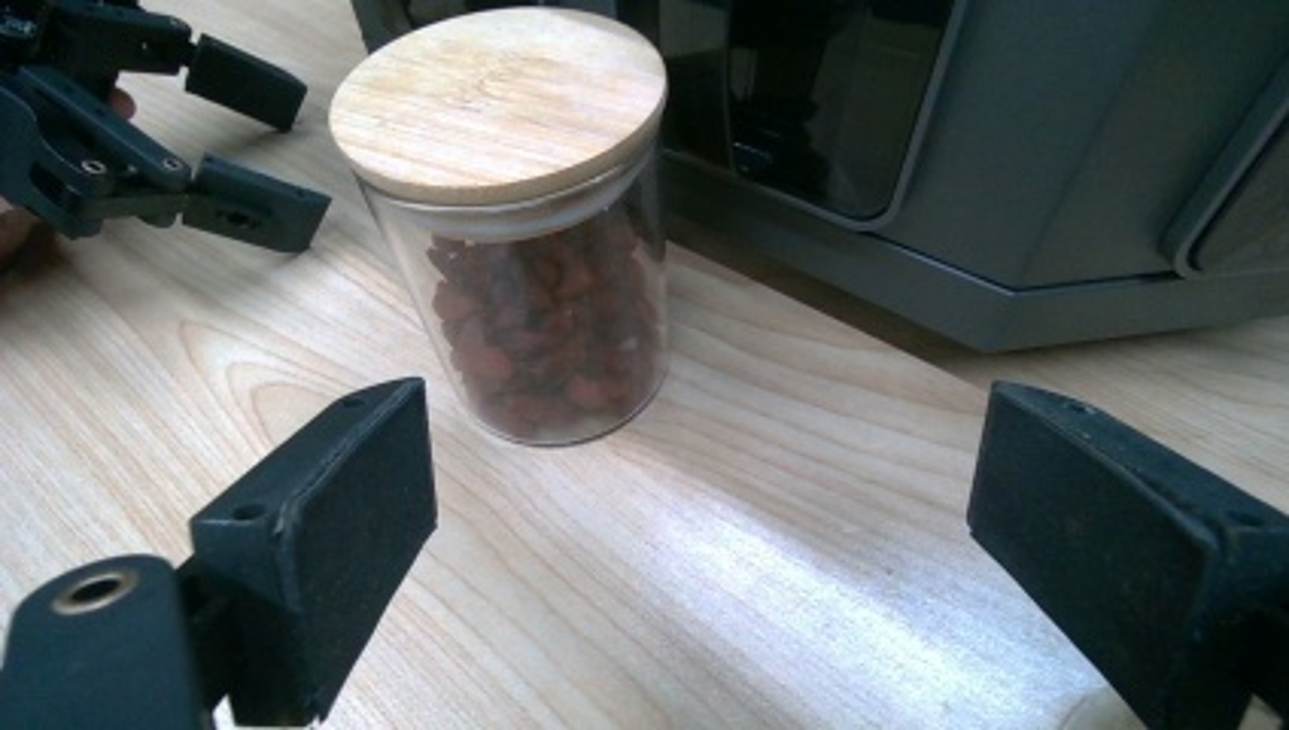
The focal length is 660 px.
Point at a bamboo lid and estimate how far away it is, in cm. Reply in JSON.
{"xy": [503, 104], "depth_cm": 12.7}
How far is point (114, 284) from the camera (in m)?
0.230
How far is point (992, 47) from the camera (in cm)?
12.2
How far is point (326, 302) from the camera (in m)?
0.219
